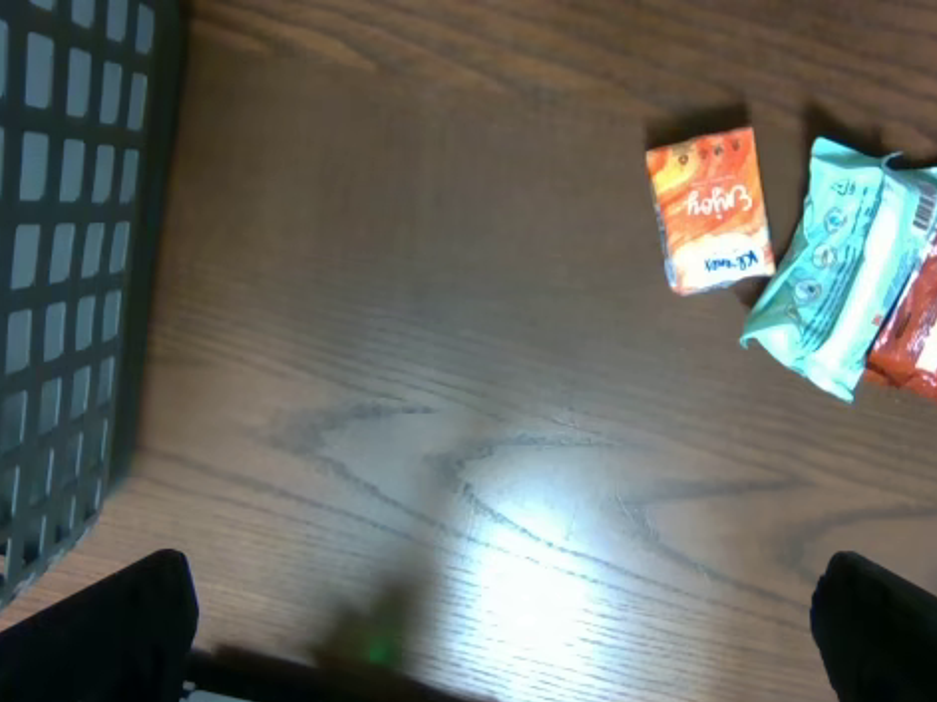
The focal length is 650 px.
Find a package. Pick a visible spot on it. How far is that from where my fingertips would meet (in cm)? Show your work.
Where the fingertips would meet: at (495, 587), depth ≈ 9.5 cm
Package: at (876, 205), depth ≈ 32.0 cm
Ahead = object depth - fingertip depth = 32.0 - 9.5 = 22.5 cm
Right of the fingertips ≈ 18.8 cm
Down from the fingertips ≈ -11.0 cm
Total distance = √(ahead² + right² + down²) = √(22.5² + 18.8² + (-11.0)²) = 31.3 cm
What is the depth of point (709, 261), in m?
0.319
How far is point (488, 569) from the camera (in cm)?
40.1
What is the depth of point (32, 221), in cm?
26.2
